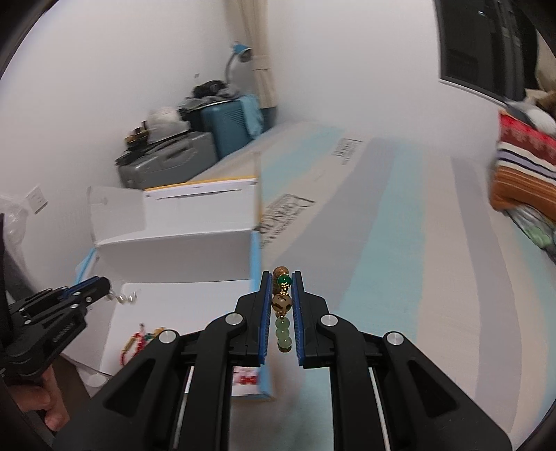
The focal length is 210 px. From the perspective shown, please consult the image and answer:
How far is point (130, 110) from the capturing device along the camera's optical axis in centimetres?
70.9

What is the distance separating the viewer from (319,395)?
0.726 feet

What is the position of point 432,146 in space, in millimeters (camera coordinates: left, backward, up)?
(-786, -876, 422)

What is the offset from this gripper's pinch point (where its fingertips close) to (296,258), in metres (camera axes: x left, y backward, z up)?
(-0.025, -0.302, -0.029)

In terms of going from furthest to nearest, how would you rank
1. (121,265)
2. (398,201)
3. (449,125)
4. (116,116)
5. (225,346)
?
(449,125), (116,116), (398,201), (121,265), (225,346)

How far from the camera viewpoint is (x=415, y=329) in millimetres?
276

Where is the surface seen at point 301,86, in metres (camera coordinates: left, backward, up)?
(-0.103, -1.054, 0.814)

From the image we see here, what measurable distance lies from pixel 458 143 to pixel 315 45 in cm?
93.6

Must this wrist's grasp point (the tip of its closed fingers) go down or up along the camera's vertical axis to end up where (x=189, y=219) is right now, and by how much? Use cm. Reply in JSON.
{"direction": "up", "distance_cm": 5.5}

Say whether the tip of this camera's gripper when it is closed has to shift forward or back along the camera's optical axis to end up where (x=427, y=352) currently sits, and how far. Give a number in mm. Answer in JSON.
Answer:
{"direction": "forward", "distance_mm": 107}

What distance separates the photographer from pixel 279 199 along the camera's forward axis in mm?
626

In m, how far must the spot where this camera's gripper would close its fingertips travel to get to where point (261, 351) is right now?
0.067

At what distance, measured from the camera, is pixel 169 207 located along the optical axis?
0.521 metres

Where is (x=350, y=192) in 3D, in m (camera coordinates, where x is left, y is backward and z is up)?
(-0.209, -0.647, 0.108)

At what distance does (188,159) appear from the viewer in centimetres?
84.4

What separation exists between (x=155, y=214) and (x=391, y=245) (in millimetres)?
611

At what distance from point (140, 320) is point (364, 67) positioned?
4.358 feet

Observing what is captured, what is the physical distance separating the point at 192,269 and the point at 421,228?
0.554 meters

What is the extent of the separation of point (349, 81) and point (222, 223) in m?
1.000

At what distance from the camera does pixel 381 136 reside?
1006mm

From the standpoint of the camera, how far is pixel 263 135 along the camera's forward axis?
1.125 metres

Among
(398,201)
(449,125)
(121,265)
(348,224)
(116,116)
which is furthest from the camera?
(449,125)

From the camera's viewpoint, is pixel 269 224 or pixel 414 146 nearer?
pixel 269 224

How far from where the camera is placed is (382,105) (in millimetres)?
912

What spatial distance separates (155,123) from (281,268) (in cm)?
93.5

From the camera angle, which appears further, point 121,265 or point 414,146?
point 414,146

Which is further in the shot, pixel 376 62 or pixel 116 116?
pixel 376 62
